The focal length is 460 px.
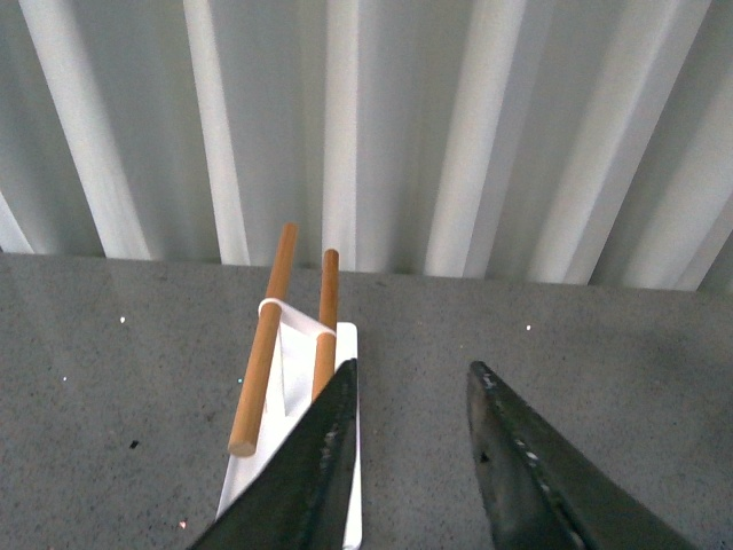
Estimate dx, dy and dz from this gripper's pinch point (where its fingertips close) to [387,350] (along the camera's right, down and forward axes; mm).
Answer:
(15, 55, 408)

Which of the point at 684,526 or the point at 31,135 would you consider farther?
the point at 31,135

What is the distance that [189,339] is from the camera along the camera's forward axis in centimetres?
50.0

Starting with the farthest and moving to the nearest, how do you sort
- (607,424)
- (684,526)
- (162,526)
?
1. (607,424)
2. (684,526)
3. (162,526)

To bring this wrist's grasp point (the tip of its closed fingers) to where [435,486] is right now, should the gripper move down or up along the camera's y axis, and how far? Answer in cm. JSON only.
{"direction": "down", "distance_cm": 14.8}

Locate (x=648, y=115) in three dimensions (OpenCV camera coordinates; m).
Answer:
(0.319, -0.187, 0.510)

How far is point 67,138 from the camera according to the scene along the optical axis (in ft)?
1.74

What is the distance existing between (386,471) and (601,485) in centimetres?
34.6

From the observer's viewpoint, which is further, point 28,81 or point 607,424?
point 28,81

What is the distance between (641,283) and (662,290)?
30 mm

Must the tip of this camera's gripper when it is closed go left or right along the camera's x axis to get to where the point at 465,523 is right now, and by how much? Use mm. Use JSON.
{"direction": "right", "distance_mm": 68}

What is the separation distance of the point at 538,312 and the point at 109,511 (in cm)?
50.3

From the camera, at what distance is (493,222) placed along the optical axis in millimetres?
599

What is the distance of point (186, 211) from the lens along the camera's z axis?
620 millimetres

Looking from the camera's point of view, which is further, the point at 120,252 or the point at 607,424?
the point at 120,252

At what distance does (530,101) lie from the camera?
20.25 inches

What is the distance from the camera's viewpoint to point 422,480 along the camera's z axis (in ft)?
1.25

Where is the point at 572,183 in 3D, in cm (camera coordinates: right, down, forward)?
(26.1, -12.4, 57.6)

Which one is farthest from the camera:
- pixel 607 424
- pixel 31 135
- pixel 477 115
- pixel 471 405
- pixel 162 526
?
pixel 31 135

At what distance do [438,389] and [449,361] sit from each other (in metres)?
0.04

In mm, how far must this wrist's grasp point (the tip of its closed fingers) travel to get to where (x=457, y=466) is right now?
330

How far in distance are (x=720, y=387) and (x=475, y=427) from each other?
559 mm

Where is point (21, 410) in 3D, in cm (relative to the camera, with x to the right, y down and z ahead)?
(-31.3, 11.7, 41.1)

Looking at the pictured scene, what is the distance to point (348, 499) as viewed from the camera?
8.3cm

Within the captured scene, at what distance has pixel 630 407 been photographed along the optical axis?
18.34 inches

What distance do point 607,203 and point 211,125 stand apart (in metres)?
0.49

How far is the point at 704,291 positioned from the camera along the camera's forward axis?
2.180ft
